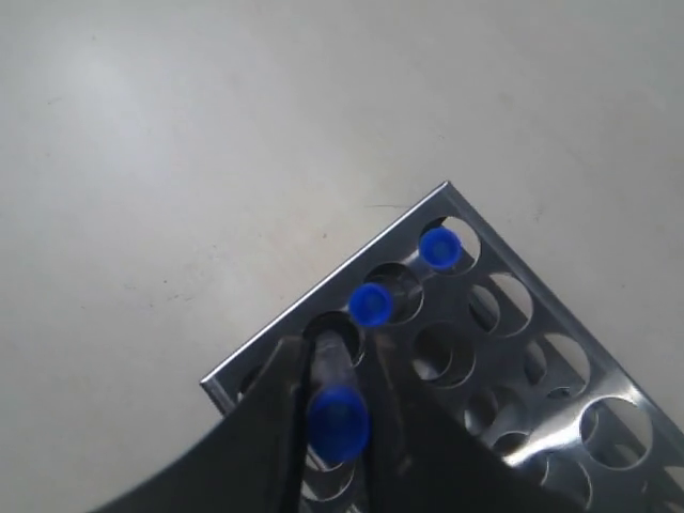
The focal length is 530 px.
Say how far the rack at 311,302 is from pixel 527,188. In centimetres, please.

15.3

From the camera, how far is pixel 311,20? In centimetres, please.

29.7

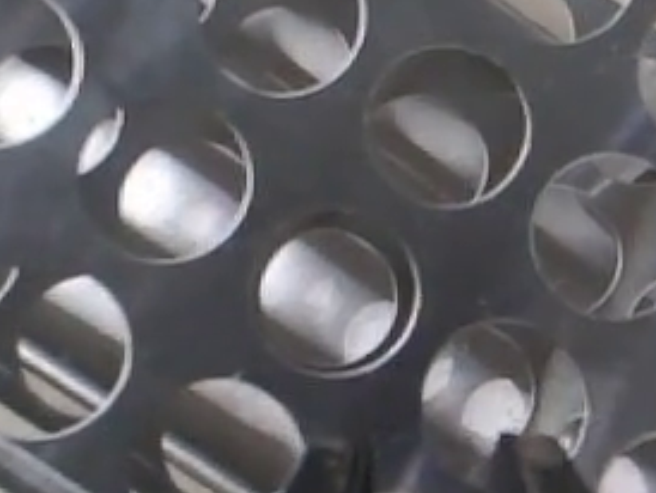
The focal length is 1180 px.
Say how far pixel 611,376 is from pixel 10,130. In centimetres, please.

8.5

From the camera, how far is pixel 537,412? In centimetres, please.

16.0

